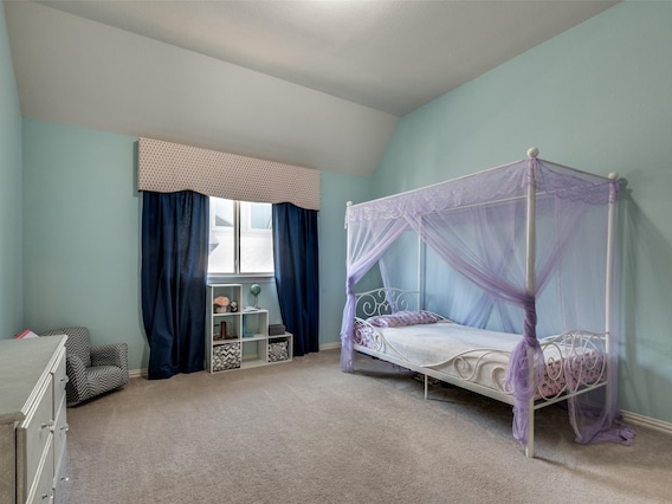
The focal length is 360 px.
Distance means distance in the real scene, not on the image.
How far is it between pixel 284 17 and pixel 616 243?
11.4ft

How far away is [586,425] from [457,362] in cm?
102

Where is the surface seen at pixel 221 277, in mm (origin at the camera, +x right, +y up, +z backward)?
(-1473, -329, -4607)

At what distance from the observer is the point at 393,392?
366cm

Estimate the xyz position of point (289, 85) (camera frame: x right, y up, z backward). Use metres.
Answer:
(-0.56, 1.99, -4.30)

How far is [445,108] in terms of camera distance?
4.64 meters

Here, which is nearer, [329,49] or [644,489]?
[644,489]

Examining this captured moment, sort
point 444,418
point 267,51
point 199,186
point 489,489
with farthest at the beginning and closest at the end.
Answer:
1. point 199,186
2. point 267,51
3. point 444,418
4. point 489,489

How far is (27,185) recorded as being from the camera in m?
3.55

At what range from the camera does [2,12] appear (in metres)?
2.87

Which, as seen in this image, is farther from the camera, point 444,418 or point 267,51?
point 267,51

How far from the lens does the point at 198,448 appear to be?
253cm

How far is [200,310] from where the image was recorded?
430 centimetres

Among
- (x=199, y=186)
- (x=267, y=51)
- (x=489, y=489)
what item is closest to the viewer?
(x=489, y=489)

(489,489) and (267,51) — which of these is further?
(267,51)

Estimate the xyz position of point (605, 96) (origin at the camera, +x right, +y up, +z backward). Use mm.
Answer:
(2386, 1379, -3188)

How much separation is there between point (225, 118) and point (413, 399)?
12.3 ft

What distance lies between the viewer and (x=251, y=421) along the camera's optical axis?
295 cm

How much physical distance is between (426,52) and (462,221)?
5.97 feet

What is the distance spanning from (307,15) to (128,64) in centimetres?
186

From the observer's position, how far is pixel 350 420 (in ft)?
9.81

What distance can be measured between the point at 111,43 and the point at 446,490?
450 centimetres

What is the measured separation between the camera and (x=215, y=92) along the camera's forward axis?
4.01 m
